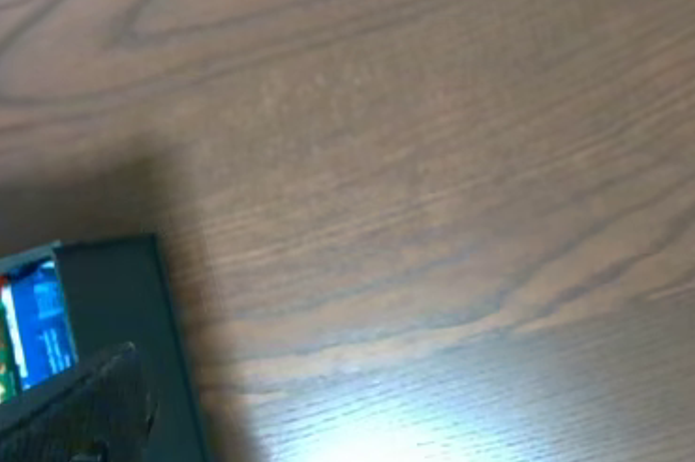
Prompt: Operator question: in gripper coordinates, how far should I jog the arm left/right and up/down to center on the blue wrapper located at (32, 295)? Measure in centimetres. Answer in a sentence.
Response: It's 20.9 centimetres to the left and 11.9 centimetres down.

